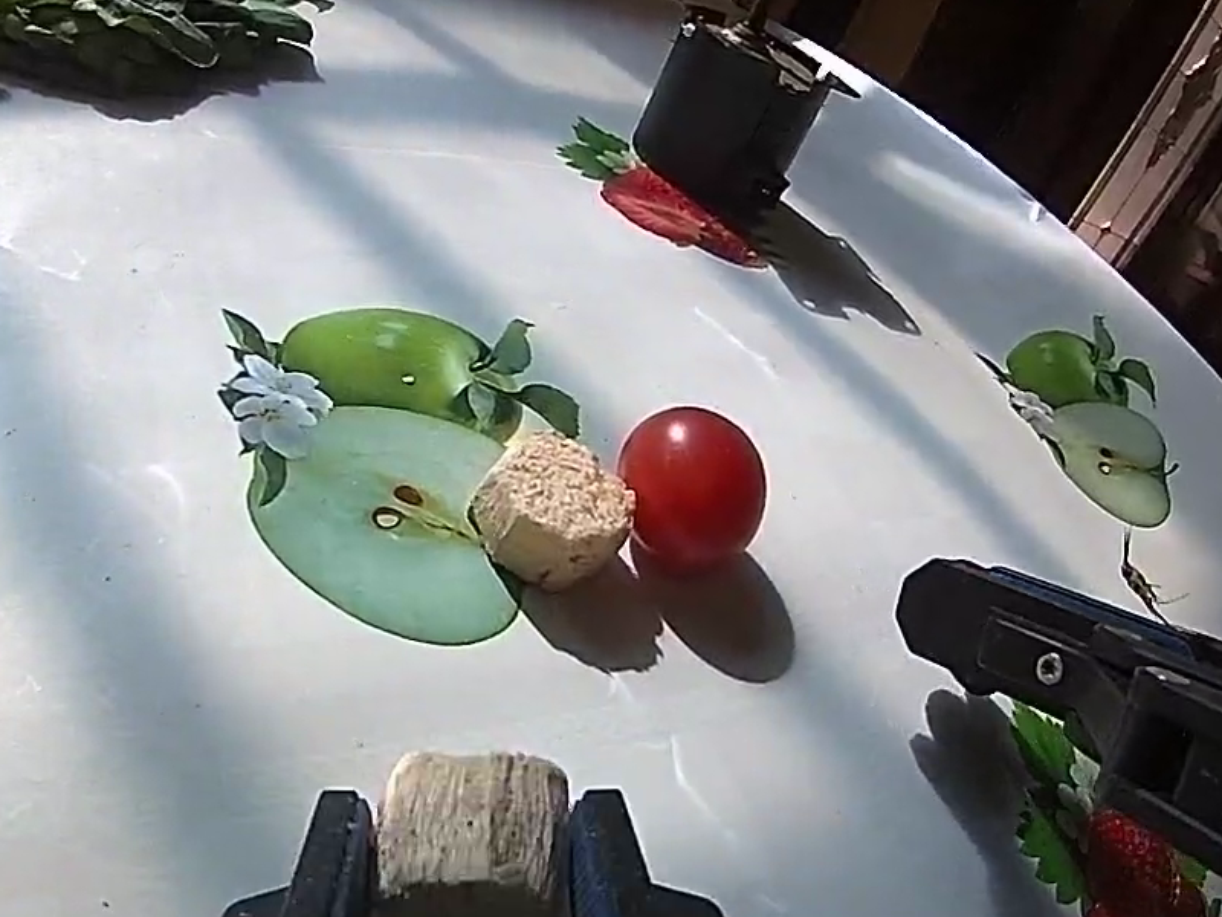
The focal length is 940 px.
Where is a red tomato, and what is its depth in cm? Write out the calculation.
Position in the image: (689, 486)
Edges: (674, 407), (718, 570)
Size in the image = √((718 - 674)² + (570 - 407)²) = 169 px
Real size ≈ 3.1 cm
Depth = focal length · real size / size in the image = 940 · 3.1 / 169 = 17.2 cm
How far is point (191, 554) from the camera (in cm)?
15.0
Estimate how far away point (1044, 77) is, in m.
1.067
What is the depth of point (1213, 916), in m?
0.164
